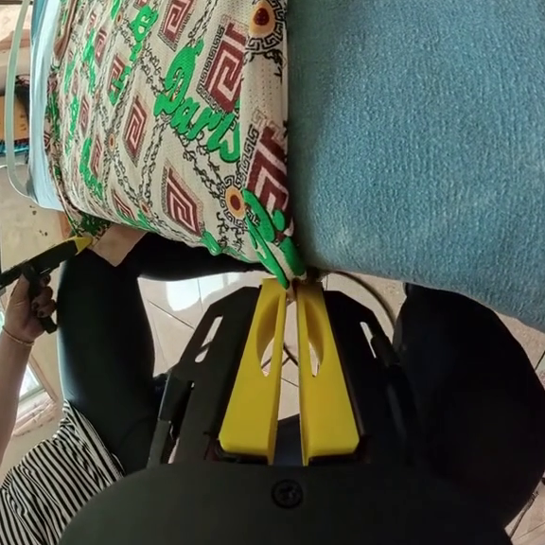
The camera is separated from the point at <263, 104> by 87 millimeters.
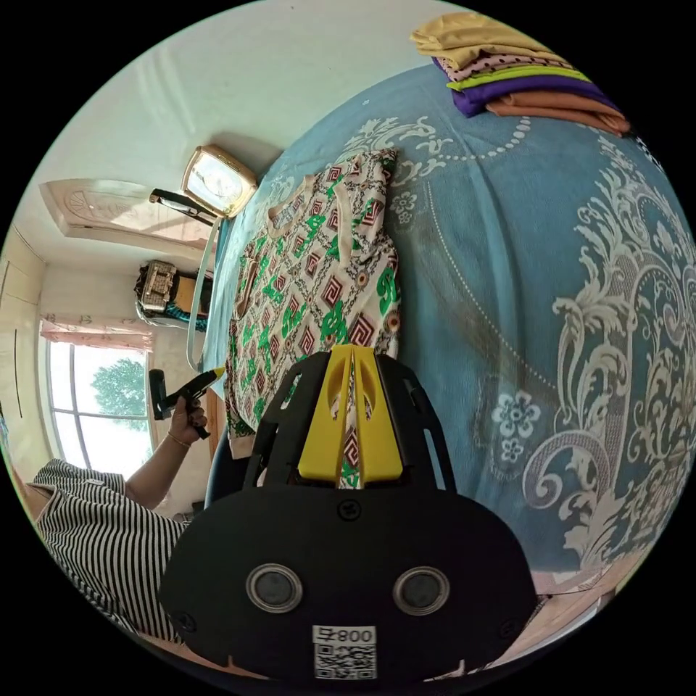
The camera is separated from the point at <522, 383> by 121 millimeters.
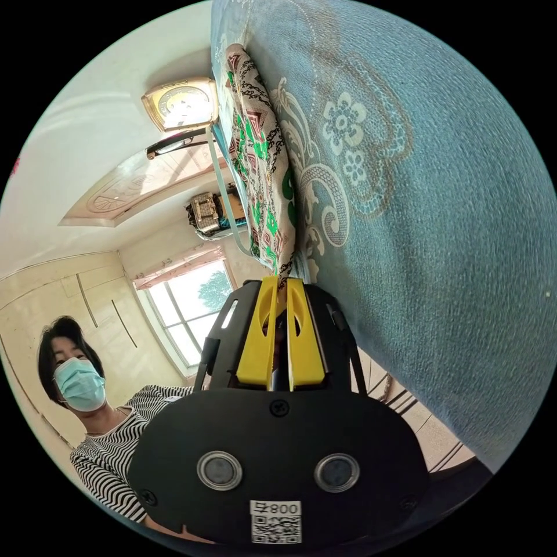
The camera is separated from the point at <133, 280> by 2502 millimeters.
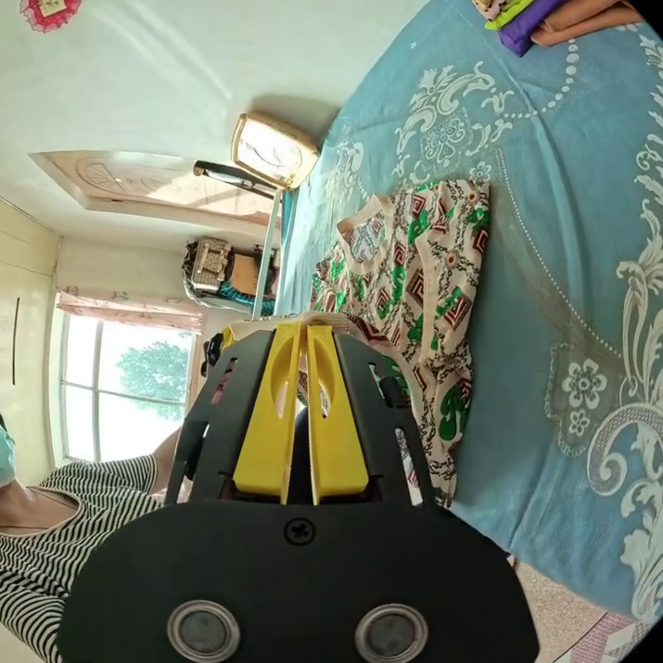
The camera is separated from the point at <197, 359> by 2923 millimeters.
